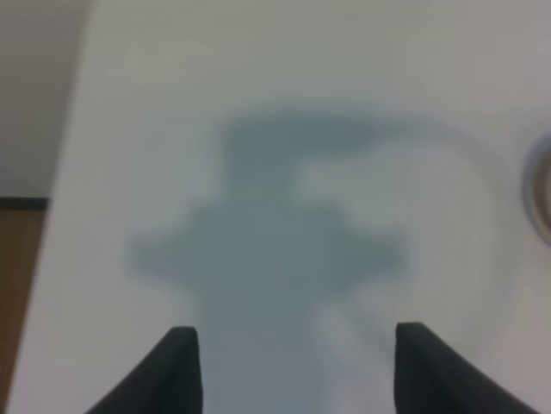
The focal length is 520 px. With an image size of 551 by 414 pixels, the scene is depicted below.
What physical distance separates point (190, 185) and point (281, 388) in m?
0.14

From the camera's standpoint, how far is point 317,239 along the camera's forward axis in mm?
333

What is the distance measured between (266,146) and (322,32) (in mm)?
109

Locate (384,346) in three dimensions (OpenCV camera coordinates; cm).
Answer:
(6.3, 8.2, 30.4)

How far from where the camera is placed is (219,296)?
1.069ft

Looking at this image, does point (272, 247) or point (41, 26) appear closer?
point (272, 247)

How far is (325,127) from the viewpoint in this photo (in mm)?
370

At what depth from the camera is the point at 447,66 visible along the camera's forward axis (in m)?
0.38

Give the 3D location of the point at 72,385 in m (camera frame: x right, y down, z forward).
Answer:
(-0.119, 0.108, 0.313)

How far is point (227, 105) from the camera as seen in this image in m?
0.39

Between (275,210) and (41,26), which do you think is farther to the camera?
(41,26)

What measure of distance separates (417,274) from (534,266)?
67 millimetres

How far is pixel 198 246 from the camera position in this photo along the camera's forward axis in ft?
1.12

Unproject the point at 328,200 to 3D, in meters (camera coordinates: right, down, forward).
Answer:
(0.036, -0.002, 0.344)

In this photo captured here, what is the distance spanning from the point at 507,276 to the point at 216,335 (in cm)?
17.7

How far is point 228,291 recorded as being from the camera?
0.33 meters

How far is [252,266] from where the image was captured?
1.087ft

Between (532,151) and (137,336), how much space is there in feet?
0.92

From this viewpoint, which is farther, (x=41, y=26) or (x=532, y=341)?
(x=41, y=26)

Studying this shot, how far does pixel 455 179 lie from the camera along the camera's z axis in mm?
343

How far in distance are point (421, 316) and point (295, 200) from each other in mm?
106
